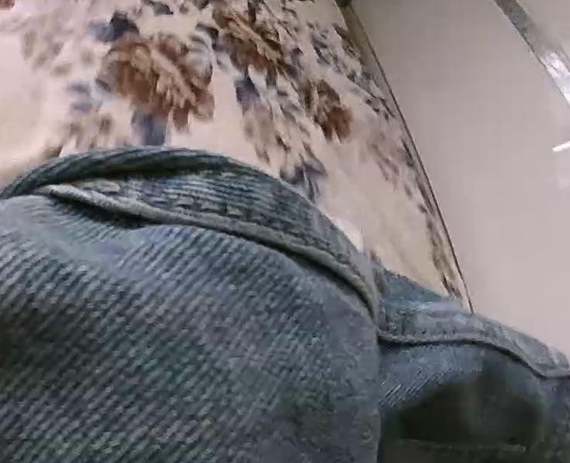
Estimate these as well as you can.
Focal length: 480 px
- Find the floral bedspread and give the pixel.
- [13, 64]
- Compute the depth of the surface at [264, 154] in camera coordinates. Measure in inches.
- 25.5 inches
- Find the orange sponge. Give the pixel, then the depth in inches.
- This photo doesn't show any orange sponge.
